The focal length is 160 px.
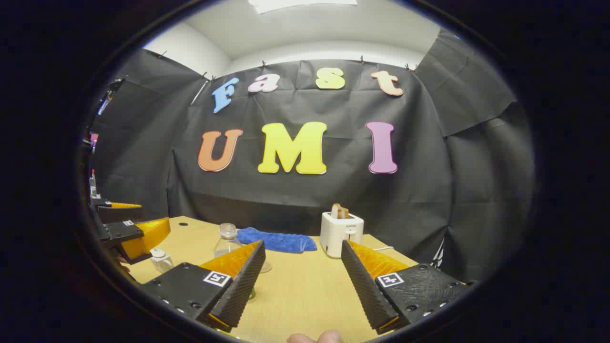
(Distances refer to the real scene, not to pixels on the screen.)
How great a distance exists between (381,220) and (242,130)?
959 mm

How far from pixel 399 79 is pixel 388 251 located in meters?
1.17

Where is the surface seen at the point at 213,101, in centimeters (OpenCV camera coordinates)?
(-77.7, -70.3, 95.9)

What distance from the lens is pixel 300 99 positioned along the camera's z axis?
0.84m

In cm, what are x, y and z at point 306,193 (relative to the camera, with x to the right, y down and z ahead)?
(0.0, 9.6, 71.4)

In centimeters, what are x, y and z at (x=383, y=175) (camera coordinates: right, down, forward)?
(35.2, 0.1, 63.8)

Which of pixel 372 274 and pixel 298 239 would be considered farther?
pixel 298 239

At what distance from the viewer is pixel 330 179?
70.1 cm

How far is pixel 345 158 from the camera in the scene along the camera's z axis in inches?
27.49

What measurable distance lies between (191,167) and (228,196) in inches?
15.92

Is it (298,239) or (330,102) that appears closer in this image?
(298,239)

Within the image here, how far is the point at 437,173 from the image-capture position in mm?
566

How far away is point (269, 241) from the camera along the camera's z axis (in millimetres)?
562

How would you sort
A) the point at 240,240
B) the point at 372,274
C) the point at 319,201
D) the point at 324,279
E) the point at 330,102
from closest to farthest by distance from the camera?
the point at 372,274 < the point at 324,279 < the point at 240,240 < the point at 319,201 < the point at 330,102

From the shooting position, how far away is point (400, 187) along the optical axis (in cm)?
61.8

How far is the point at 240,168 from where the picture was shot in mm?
775

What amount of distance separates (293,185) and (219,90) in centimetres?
119.0

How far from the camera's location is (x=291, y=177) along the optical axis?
73.9 cm

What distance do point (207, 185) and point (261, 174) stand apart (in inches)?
14.50

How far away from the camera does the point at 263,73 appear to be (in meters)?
0.96

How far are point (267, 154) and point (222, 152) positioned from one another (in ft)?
0.99

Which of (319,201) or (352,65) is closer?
(319,201)

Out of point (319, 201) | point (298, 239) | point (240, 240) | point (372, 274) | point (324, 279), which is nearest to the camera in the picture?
point (372, 274)
